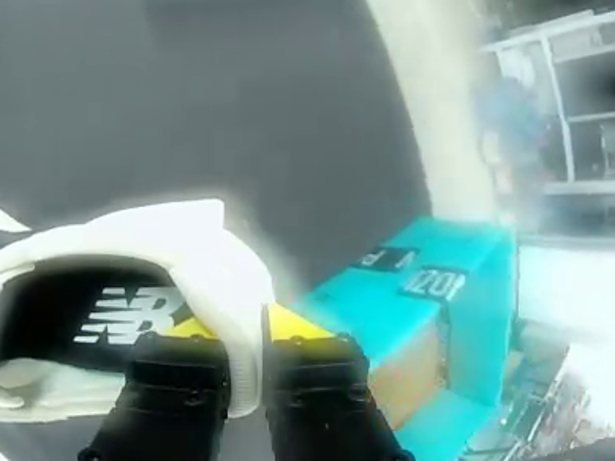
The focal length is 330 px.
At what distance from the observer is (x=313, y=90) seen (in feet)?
1.22

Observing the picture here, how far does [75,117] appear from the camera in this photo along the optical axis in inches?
9.31

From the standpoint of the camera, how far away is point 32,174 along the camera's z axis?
22.2 centimetres

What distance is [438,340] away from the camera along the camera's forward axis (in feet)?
1.88

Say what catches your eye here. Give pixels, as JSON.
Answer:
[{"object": "dark insole", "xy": [97, 313]}]

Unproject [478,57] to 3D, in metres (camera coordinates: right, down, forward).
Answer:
(1.348, -1.213, 2.032)

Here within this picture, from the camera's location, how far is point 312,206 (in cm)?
38.8

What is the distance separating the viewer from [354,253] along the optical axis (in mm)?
433

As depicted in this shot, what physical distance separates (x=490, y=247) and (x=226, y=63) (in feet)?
1.17

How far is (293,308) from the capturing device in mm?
377

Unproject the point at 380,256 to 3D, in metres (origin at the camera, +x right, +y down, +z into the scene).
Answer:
(0.094, 0.035, 0.425)

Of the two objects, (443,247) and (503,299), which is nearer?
(443,247)

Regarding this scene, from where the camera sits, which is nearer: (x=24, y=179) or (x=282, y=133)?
(x=24, y=179)

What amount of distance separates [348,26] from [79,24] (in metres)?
0.34

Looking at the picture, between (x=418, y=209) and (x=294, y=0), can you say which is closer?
(x=294, y=0)

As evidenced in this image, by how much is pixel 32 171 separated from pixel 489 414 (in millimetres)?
777

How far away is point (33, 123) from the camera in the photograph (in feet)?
0.70

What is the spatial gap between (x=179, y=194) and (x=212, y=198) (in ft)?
0.11
